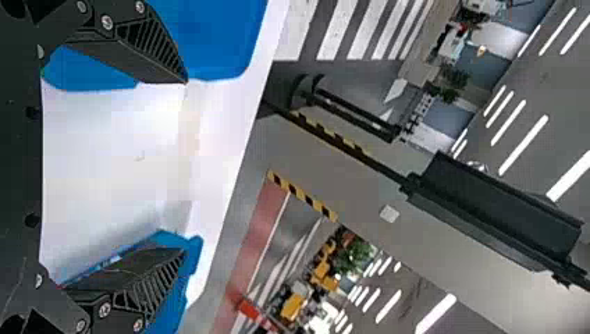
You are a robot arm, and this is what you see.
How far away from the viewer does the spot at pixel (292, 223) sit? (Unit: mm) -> 5043
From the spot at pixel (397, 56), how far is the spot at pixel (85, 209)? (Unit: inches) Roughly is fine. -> 222
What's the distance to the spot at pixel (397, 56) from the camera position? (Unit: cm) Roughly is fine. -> 525
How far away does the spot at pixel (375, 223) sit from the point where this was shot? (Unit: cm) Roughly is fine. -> 255
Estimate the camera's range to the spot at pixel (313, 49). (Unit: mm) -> 2426
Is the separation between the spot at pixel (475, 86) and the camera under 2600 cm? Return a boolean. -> true
